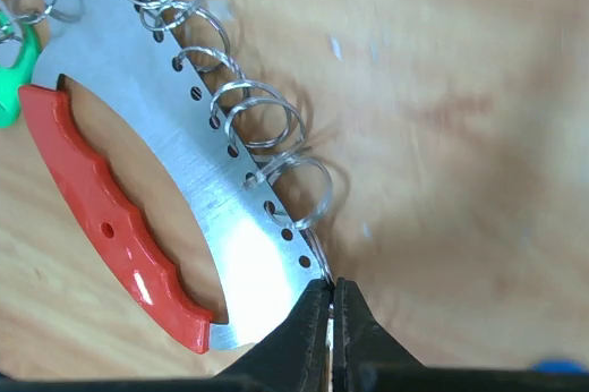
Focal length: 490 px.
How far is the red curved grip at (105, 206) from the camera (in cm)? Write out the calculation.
Actual size ≈ 11.7 cm
Edges: (28, 85), (200, 354)
Apparent size = √((200 − 28)² + (354 − 85)²) = 319 px
Depth = focal length × actual size / apparent size = 490 × 11.7 / 319 = 18.0 cm
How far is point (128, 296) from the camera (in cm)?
20.3
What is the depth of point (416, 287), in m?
0.153
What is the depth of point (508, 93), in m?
0.123
